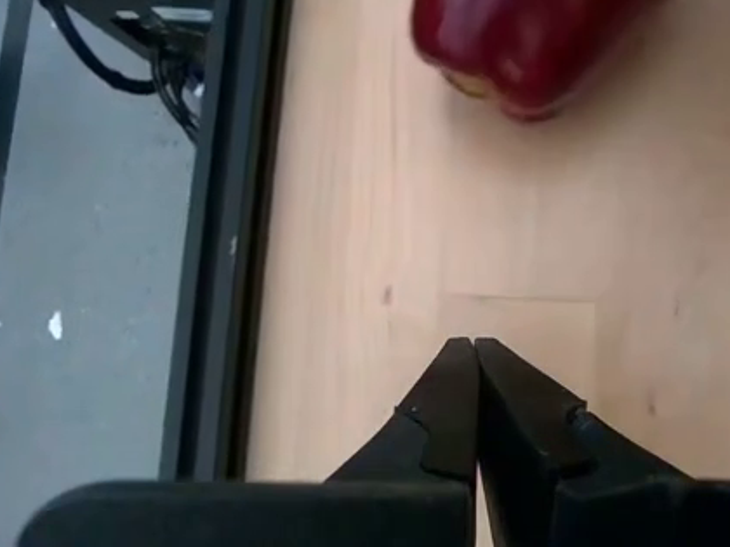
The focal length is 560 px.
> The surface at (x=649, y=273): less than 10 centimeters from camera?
No
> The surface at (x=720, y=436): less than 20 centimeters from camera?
Yes
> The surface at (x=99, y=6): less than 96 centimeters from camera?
Yes
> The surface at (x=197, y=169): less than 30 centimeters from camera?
Yes
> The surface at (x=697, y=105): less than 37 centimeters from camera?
Yes
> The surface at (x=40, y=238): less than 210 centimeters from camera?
Yes
